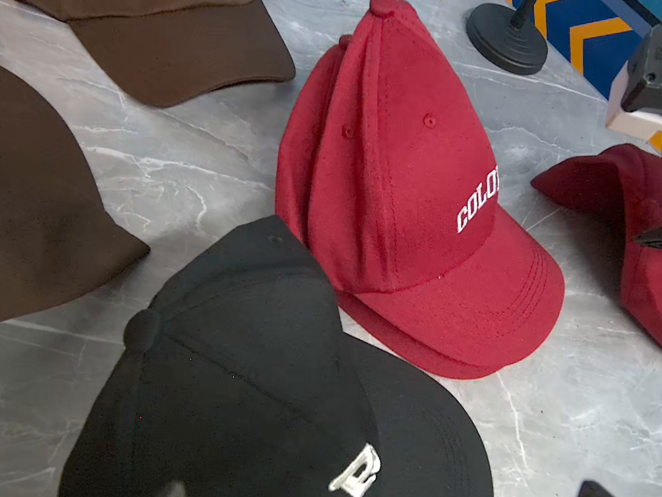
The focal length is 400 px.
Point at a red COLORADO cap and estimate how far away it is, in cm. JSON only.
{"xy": [387, 176], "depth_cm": 22.8}
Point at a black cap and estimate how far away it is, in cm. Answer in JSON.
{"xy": [324, 454], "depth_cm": 16.6}
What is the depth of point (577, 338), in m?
0.348
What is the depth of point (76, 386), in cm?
22.2
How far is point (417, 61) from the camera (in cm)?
22.8
